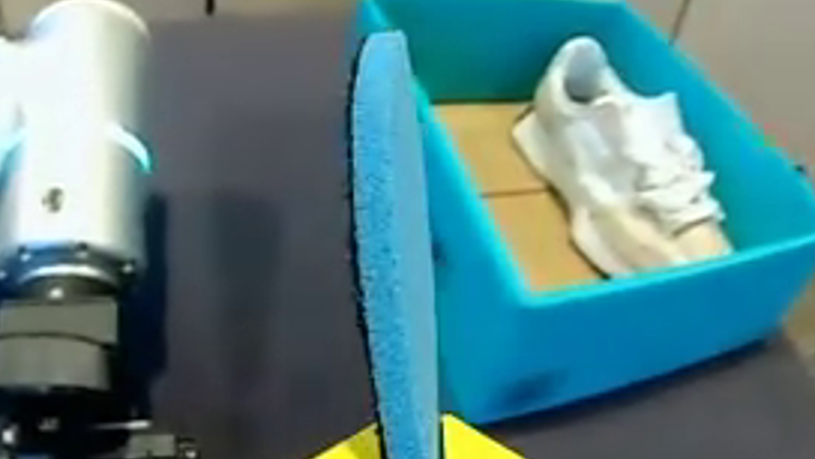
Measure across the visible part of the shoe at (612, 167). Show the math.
True size ~ 12.8 cm
Edges: (561, 198), (682, 126)
Size in the image = sqrt((682 - 561)**2 + (198 - 126)**2) = 141 px
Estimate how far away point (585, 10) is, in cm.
64.8
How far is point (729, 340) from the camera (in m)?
0.465
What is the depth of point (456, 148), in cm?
63.0
